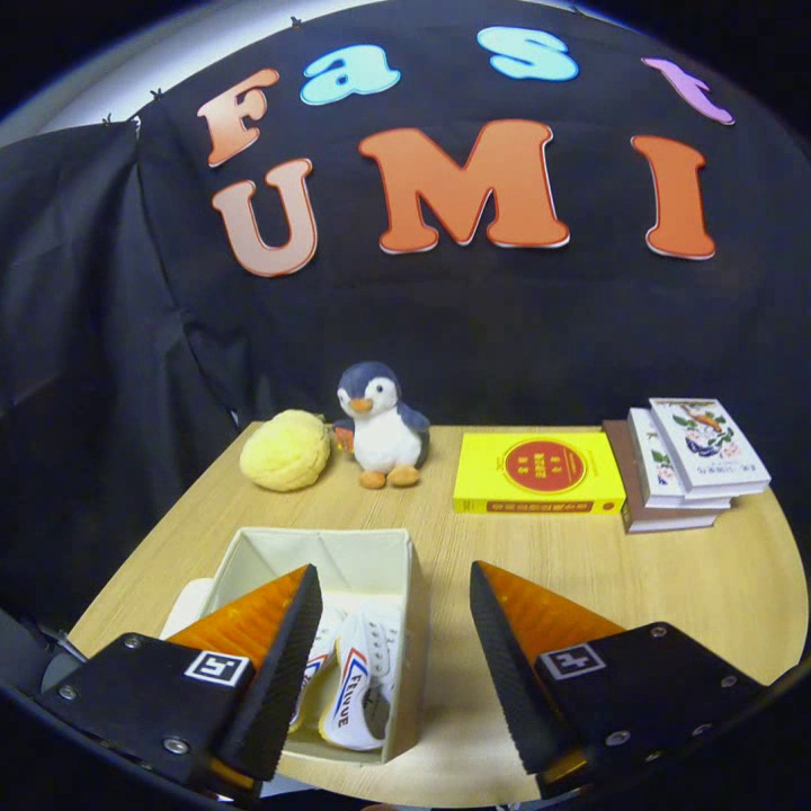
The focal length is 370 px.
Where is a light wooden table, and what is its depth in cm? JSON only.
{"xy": [671, 575], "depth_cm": 34.4}
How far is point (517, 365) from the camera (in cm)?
74.6
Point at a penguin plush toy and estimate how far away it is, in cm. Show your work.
Position in the image: (381, 426)
Edges: (350, 441), (414, 410)
Span in pixels = sqrt((414 - 350)**2 + (441 - 410)**2) = 71 px
Actual span ~ 12.4 cm
Distance from the camera = focal length * actual span / span in pixels = 370 * 12.4 / 71 = 64.6 cm
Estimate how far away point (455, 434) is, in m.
0.721
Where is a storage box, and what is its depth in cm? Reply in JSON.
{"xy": [379, 563], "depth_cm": 35.2}
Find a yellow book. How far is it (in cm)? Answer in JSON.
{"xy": [540, 473], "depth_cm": 53.5}
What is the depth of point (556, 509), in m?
0.491
